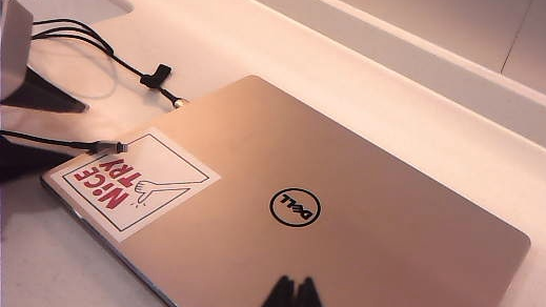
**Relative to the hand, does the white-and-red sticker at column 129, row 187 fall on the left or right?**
Left, as far as I can tell.

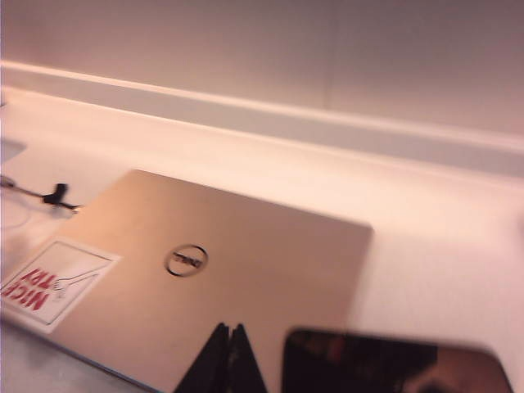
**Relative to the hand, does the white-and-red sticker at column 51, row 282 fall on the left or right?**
Left, as far as I can tell.

